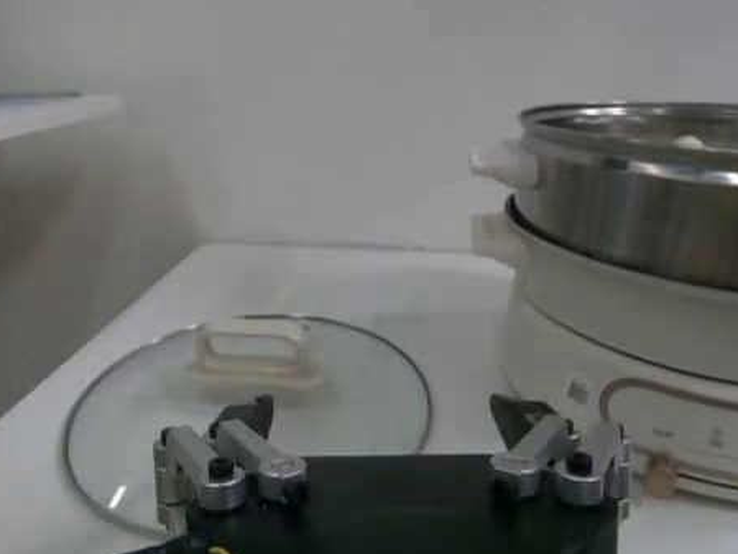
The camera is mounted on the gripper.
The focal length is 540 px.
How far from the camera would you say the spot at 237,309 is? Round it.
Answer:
59 cm.
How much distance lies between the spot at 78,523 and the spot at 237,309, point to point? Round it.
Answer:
30 cm.
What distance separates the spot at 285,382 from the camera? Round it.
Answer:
42 cm.
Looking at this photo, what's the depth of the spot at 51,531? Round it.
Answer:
32 cm.
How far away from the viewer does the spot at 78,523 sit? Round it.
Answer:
32 cm.
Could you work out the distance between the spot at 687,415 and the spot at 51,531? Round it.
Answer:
39 cm.
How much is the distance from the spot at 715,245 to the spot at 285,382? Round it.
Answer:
30 cm.
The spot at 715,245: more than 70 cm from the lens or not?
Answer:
No.
